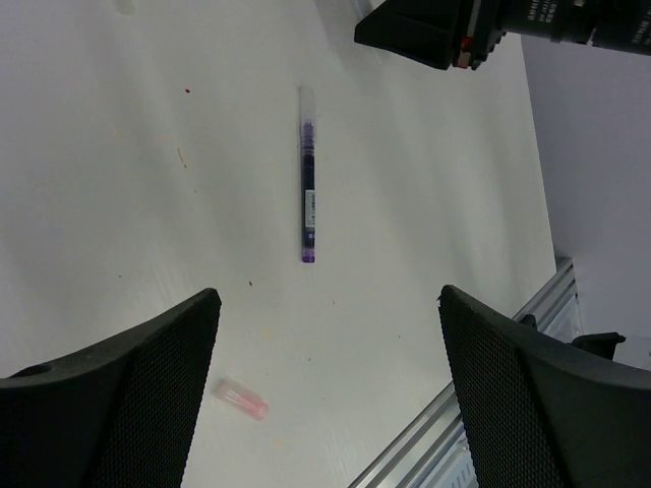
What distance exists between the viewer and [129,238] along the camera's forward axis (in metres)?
0.24

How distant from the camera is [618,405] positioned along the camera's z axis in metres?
0.06

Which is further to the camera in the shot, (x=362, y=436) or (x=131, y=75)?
(x=362, y=436)

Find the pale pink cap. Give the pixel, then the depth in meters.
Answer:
(242, 398), 0.282 meters

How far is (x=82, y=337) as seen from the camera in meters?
0.22

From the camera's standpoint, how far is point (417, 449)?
0.41 m

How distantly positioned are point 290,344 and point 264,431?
0.07 meters

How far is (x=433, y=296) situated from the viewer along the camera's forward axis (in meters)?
0.44

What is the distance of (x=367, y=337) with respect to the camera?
369 millimetres

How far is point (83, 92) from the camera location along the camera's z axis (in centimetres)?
22.1

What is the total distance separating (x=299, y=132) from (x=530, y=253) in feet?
1.50

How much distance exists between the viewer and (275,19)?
30.8cm

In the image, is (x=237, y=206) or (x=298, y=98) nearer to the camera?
(x=237, y=206)

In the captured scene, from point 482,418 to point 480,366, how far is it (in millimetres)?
14

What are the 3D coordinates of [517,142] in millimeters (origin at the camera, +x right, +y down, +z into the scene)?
(278, -153, 591)

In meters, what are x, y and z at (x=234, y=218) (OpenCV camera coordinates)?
(-0.068, -0.019, 0.282)

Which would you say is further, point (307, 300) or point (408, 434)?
point (408, 434)
